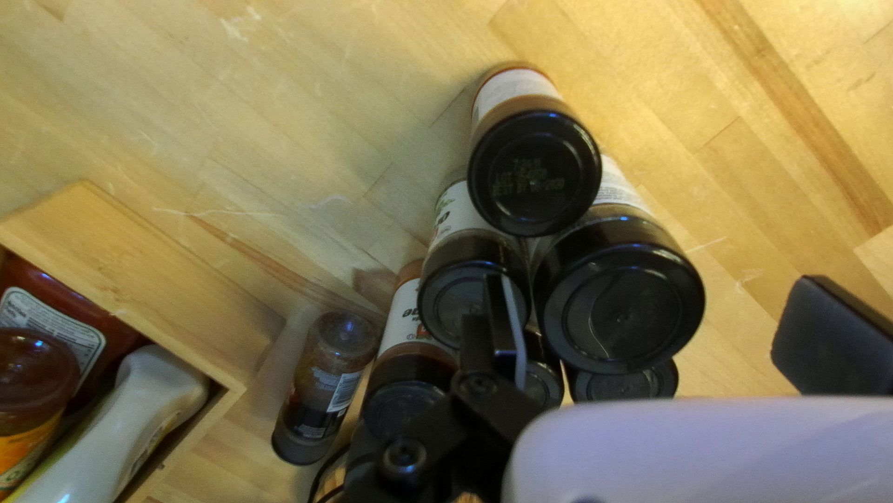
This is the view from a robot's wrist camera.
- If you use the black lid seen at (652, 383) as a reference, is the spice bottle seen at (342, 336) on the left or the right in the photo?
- left
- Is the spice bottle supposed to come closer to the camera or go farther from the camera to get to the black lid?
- closer
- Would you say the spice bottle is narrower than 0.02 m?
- no
